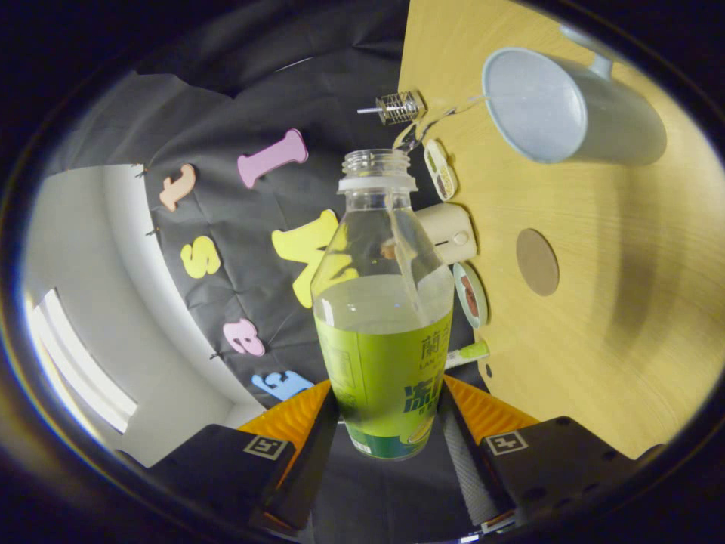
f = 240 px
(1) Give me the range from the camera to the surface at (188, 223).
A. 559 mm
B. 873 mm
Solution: B.
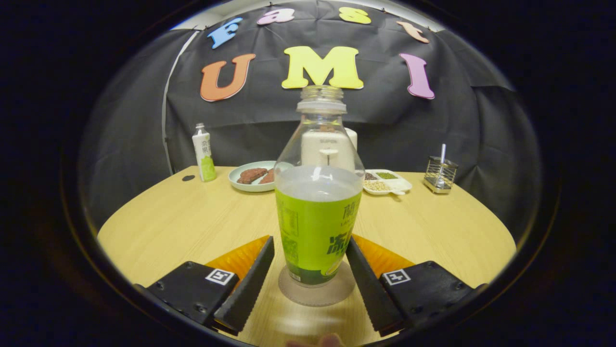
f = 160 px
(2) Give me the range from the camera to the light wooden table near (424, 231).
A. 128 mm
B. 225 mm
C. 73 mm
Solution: B.
